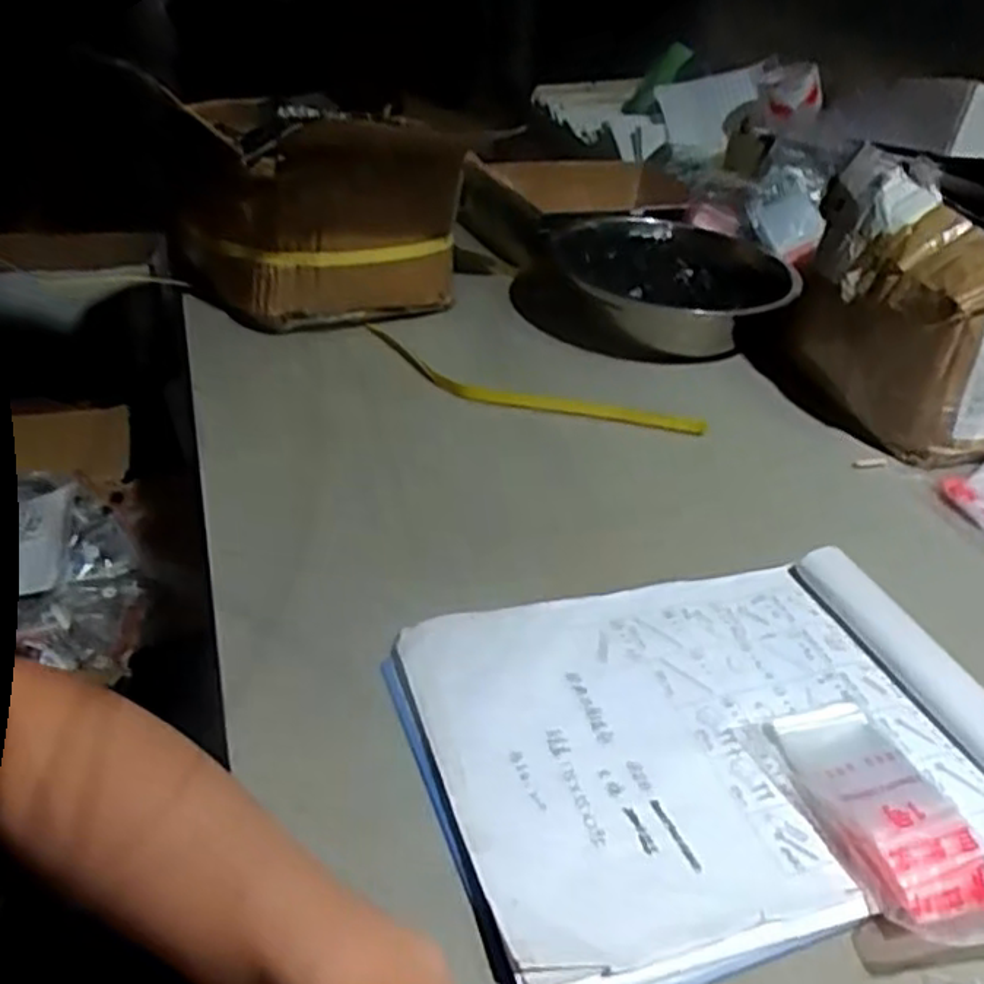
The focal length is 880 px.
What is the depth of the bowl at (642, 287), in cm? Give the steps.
Opposite edges: (542, 254), (800, 296)
True size ≈ 26.8 cm
Apparent size = √((800 - 542)² + (296 - 254)²) = 261 px
Distance from the camera = focal length × true size / apparent size = 880 × 26.8 / 261 = 90.4 cm
